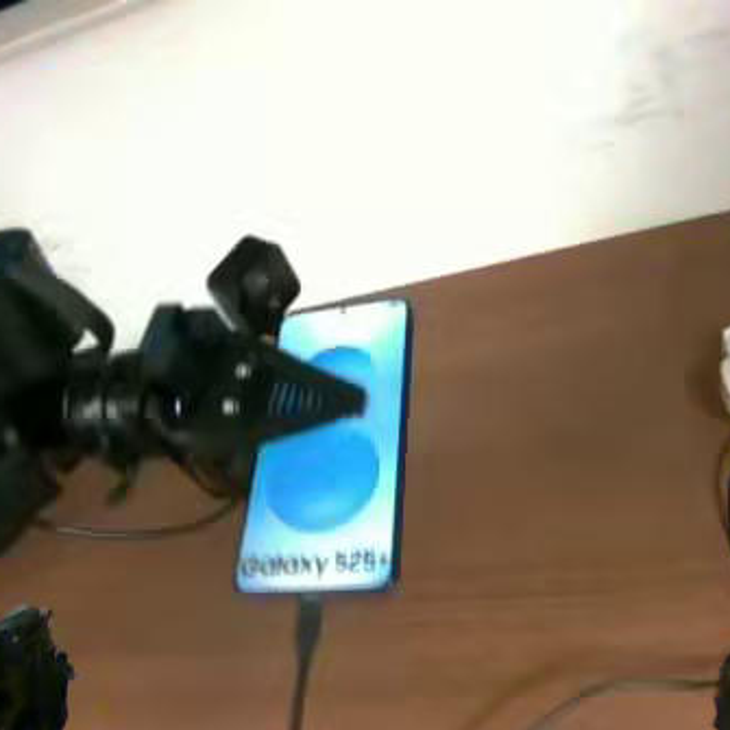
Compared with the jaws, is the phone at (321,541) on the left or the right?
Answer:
Left.
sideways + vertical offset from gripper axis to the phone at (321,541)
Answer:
Left by 3.5 cm; down by 11.9 cm.
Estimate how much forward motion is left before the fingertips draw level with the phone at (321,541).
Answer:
Approximately 18.3 cm.
